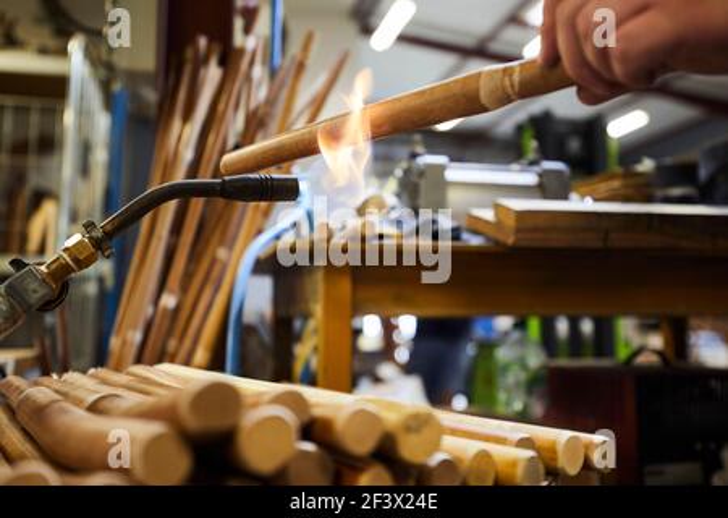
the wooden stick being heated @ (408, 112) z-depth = 35.2 in
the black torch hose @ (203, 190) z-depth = 36.1 in
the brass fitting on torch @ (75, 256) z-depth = 35.3 in
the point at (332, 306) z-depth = 50.8 in
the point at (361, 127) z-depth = 36.1 in
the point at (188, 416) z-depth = 27.0 in
